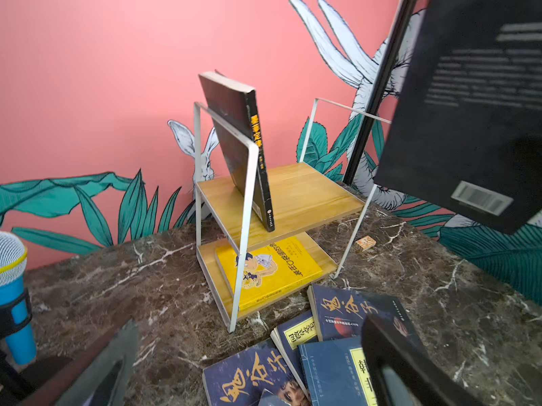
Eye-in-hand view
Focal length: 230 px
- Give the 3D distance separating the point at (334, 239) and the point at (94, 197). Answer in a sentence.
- The point at (334, 239) and the point at (94, 197) sit about 0.648 meters from each other.
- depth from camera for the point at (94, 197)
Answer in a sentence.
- The point at (94, 197) has a depth from the camera of 0.489 meters.
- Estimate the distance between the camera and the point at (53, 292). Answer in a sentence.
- From the viewpoint of this photo, the point at (53, 292) is 0.440 meters away.
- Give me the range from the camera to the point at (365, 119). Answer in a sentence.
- The camera sees the point at (365, 119) at a depth of 0.926 meters.
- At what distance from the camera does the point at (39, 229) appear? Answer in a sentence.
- The estimated depth of the point at (39, 229) from the camera is 0.452 meters.
